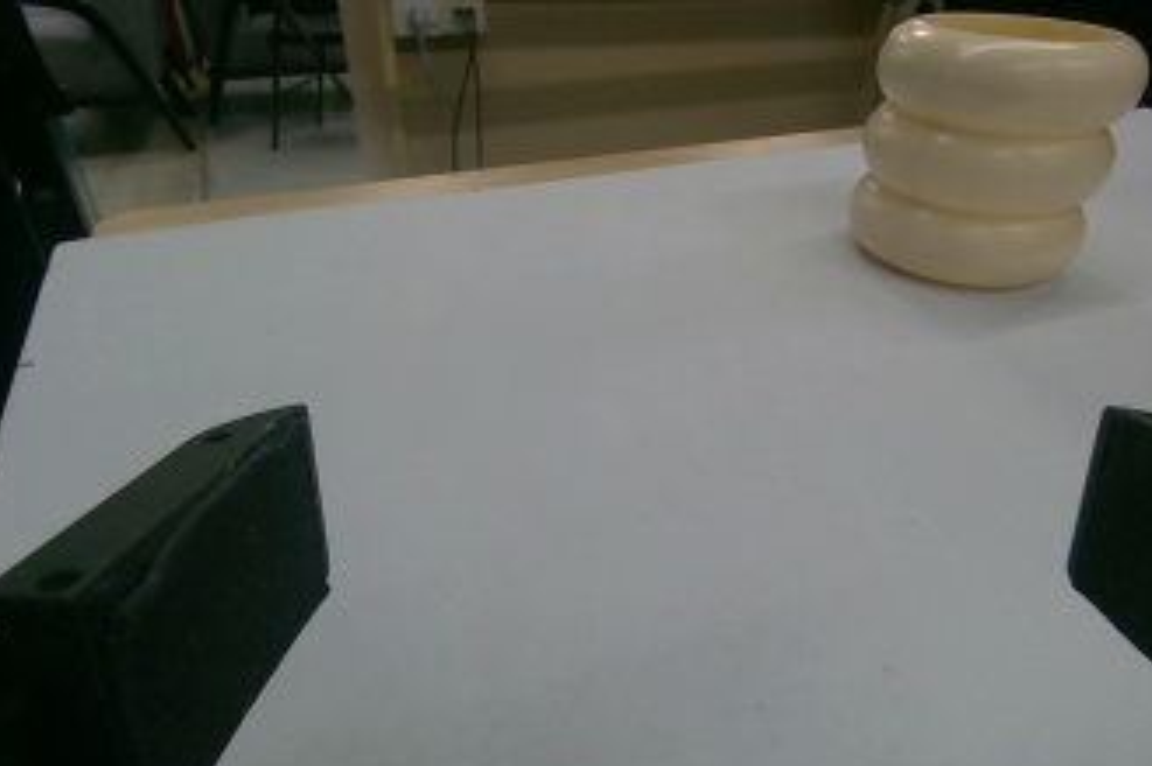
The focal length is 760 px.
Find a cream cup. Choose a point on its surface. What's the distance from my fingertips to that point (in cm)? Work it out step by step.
Where the fingertips would meet: pixel (683, 433), depth ~ 11.2 cm
Cream cup: pixel (996, 148), depth ~ 29.9 cm
Forward = object depth - fingertip depth = 29.9 - 11.2 = 18.7 cm
Right of the fingertips ~ 14.1 cm
Down from the fingertips ~ -10.9 cm
Straight-line distance = sqrt(forward**2 + right**2 + down**2) = sqrt(18.7**2 + 14.1**2 + (-10.9)**2) = 25.8 cm
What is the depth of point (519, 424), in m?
0.246
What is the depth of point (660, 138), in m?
1.743
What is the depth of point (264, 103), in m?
3.446
